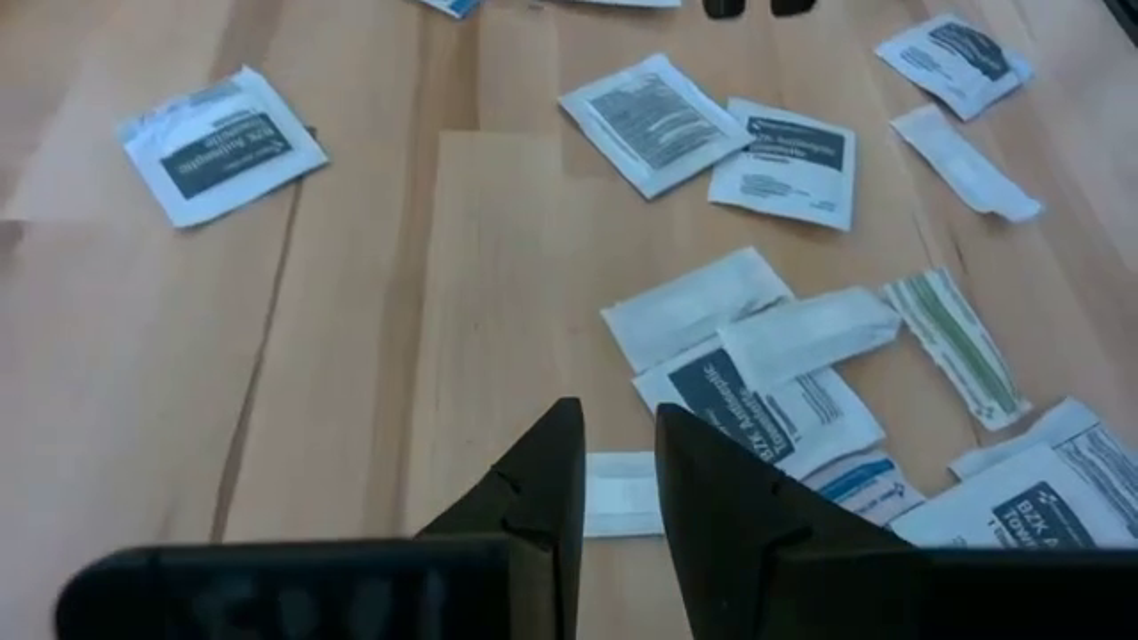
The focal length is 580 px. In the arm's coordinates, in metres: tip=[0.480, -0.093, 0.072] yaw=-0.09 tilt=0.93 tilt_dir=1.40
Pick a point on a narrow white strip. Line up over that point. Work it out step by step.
Narrow white strip: at (614, 495)
Where the gripper would land: (594, 500)
Gap right in the image ≈ 0.005 m
Gap up in the image ≈ 0.001 m
Image right, in the arm's axes = (cos(yaw), sin(yaw)) = (cos(-0.09), sin(-0.09)) = (0.996, -0.090)
Image up, in the arm's axes = (-sin(yaw), cos(yaw)) = (0.090, 0.996)
Move = gap right * image right + gap up * image up = 0.005 * (0.996, -0.090) + 0.001 * (0.090, 0.996) = (0.005, 0.001) m
New position = tip + move = (0.480, -0.093) + (0.005, 0.001) = (0.485, -0.092) m
Distance to move = sqrt(0.005^2 + 0.001^2) = 0.005 m
Already lined up (within 0.02 m)? 0.005 < 0.02, so yes
